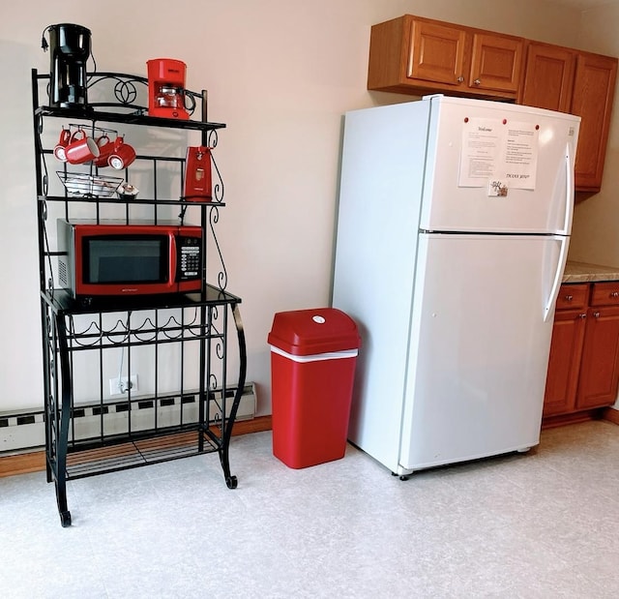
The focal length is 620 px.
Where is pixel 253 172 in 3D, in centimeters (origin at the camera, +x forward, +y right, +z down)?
(304, -27, -62)

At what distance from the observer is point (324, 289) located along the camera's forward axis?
3.38 metres

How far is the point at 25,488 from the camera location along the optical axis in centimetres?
260

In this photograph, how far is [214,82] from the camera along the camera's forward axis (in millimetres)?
2857

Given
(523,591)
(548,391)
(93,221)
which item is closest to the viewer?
(523,591)

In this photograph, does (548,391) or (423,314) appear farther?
(548,391)

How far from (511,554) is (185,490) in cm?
134

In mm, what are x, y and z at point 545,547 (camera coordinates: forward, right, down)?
(2393, 912, 955)

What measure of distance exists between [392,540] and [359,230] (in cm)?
146

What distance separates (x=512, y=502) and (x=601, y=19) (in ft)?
9.84

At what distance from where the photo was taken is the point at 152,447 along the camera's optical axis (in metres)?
2.97

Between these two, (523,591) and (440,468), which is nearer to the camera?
(523,591)

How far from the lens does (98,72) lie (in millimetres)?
2592

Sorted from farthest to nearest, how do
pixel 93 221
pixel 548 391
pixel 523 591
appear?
pixel 548 391 > pixel 93 221 > pixel 523 591

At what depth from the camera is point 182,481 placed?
2.73 m

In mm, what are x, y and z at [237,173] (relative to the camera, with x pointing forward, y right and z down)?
(3002, -349, -608)

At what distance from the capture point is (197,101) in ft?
9.36

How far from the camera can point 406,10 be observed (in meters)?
3.28

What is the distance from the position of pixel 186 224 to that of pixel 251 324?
0.63 metres

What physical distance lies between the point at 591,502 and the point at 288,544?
1.40 m

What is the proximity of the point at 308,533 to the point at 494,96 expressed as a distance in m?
2.42

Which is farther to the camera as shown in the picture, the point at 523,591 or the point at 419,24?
the point at 419,24

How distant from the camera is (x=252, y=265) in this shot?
10.3ft
